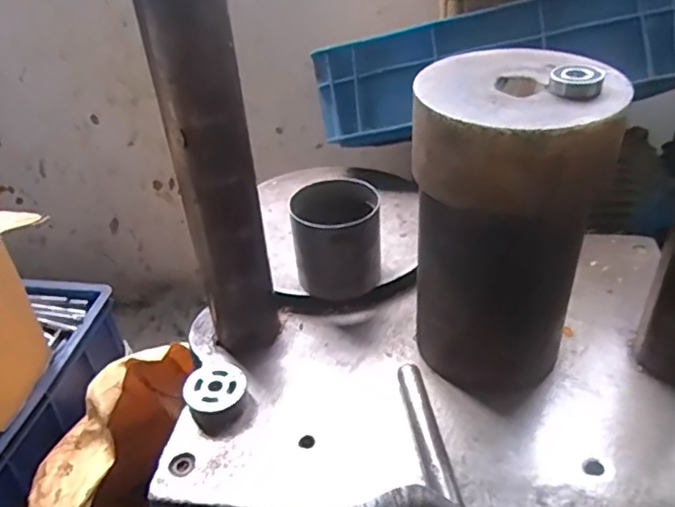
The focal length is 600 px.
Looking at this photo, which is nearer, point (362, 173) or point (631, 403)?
point (631, 403)

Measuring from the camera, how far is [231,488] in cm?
46.7

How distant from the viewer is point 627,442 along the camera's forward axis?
47.9cm

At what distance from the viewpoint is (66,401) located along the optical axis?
2.648 feet

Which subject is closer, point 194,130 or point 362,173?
point 194,130

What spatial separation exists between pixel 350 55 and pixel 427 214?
0.331 m

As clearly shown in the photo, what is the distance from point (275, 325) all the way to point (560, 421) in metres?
0.273

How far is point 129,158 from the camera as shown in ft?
3.918

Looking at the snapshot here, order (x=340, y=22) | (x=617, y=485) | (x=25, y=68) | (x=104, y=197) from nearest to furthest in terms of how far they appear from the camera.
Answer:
(x=617, y=485)
(x=340, y=22)
(x=25, y=68)
(x=104, y=197)

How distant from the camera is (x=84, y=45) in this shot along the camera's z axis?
1.053 m

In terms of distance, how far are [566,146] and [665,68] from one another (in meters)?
0.352

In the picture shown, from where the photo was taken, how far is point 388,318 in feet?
1.995

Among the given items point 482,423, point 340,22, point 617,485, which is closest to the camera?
point 617,485

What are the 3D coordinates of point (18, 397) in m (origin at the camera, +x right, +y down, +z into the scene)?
(-0.396, 0.178, 0.752)

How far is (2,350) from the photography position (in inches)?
28.05

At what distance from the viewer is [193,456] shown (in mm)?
494

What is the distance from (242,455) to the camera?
49.1 centimetres

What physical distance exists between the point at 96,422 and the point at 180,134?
34.1cm

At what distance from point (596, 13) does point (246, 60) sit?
56.6cm

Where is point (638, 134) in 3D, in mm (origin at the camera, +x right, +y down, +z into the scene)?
(408, -161, 820)

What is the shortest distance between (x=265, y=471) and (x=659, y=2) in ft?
1.979

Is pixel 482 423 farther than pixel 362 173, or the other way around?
pixel 362 173

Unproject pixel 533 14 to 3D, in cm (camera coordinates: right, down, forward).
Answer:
(21.7, -26.5, 67.1)
